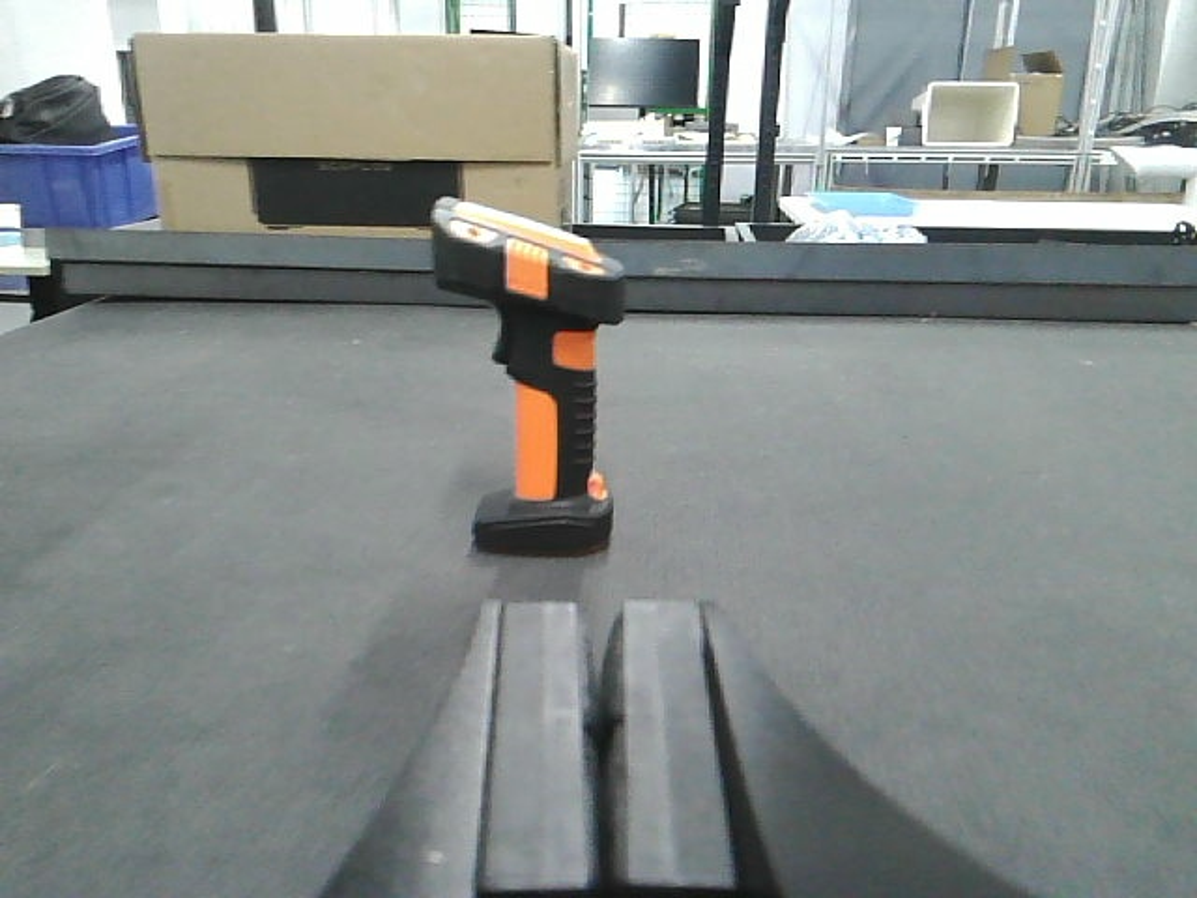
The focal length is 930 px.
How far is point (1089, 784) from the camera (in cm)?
34.4
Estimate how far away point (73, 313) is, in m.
1.05
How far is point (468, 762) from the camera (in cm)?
8.8
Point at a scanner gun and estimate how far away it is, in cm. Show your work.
Position in the image: (539, 384)
Edges: (528, 219), (528, 552)
Apparent size = 552 − 219 = 333 px
Real size ≈ 18.1 cm
Depth = focal length × real size ÷ apparent size = 930 × 18.1 ÷ 333 = 50.5 cm
